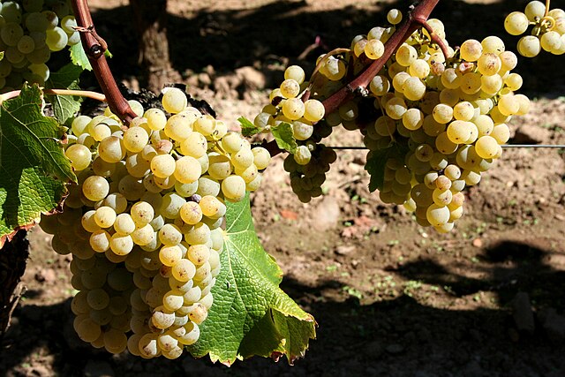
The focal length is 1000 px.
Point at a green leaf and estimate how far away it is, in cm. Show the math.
Location: (251, 302)
Edges: (235, 203), (259, 355)
Size in pixels = sqrt((259 - 235)^2 + (355 - 203)^2) = 154 px
Actual size: about 9.4 cm
Distance from the camera = focal length * actual size / size in pixels = 1000 * 9.4 / 154 = 61.0 cm
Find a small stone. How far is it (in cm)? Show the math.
Location: (523, 312)
Edges: (518, 292), (528, 333)
Size in pixels = sqrt((528 - 518)^2 + (333 - 292)^2) = 42 px
Actual size: about 5.3 cm
Distance from the camera = focal length * actual size / size in pixels = 1000 * 5.3 / 42 = 126.2 cm
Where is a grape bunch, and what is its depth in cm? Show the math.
Location: (148, 223)
Edges: (119, 350), (180, 91)
Size in pixels = sqrt((180 - 119)^2 + (350 - 91)^2) = 266 px
Actual size: about 14.3 cm
Distance from the camera = focal length * actual size / size in pixels = 1000 * 14.3 / 266 = 53.8 cm
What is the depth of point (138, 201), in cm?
53.2
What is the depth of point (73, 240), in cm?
54.5
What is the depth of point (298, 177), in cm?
64.2
